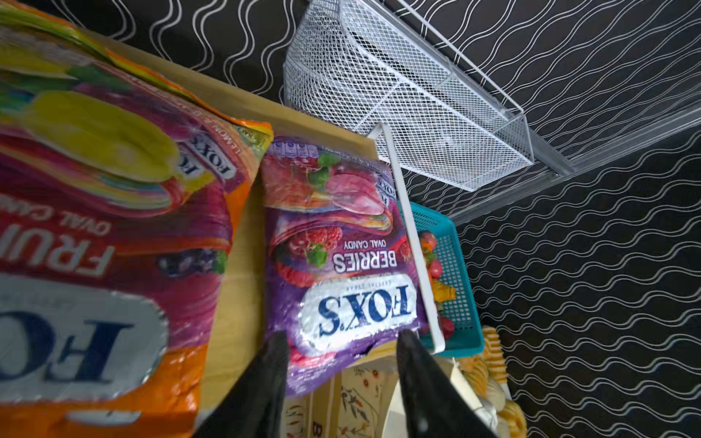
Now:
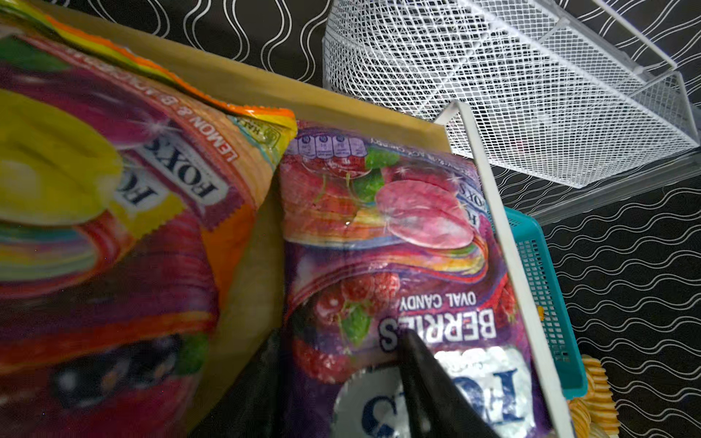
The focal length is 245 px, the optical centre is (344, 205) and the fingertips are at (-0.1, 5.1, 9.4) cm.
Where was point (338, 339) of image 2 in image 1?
[305, 263]
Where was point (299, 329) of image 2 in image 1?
[279, 255]
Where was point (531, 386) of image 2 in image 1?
[416, 297]
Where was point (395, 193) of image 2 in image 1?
[336, 182]
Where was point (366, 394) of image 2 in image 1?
[322, 295]
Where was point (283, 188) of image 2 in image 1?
[265, 175]
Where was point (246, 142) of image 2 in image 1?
[244, 143]
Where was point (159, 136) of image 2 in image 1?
[196, 135]
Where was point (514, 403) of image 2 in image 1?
[406, 304]
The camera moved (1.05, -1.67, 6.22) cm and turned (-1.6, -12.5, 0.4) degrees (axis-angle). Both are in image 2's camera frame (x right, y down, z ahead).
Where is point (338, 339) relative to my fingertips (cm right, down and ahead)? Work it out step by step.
Same point in image 1: (305, 263)
Lens distortion: small
With the camera's turn undone = (305, 263) rotated by (1.6, 12.5, -0.4) degrees = (359, 255)
Shift in y = 255 − 339 = -84 px
Pixels from centre = 255 − 205 = 50 px
Depth = (focal length × move down − pixels from centre × move ahead) ÷ shift = (245 × (-1.67) − 50 × 6.22) ÷ (-84) = (-409.15 − 311) ÷ (-84) = -720.15 ÷ (-84) = 8.6 cm
Right of the camera ≈ -0.2 cm
Down from the camera ≈ 4.4 cm
Offset = (right, down, depth) − fingertips = (-0.2, 4.4, 8.6) − (-0.1, 5.1, 9.4) = (-0.1, -0.7, -0.8) cm
If I closed now, would that point be between the fingertips? yes
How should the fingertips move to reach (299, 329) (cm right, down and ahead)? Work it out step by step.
Same point in image 1: (279, 255)
Lens distortion: small
With the camera's turn undone = (279, 255) rotated by (1.6, 12.5, -0.4) degrees = (334, 247)
Shift in y = 247 − 329 = -82 px
Pixels from centre = 247 − 205 = 42 px
Depth = (focal length × move down − pixels from centre × move ahead) ÷ shift = (245 × (-1.67) − 42 × 6.22) ÷ (-82) = (-409.15 − 261.24) ÷ (-82) = -670.39 ÷ (-82) = 8.2 cm
Right of the camera ≈ -1.5 cm
Down from the camera ≈ 3.9 cm
Offset = (right, down, depth) − fingertips = (-1.5, 3.9, 8.2) − (-0.1, 5.1, 9.4) = (-1.4, -1.2, -1.2) cm
If I closed now, would that point be between the fingertips? maybe
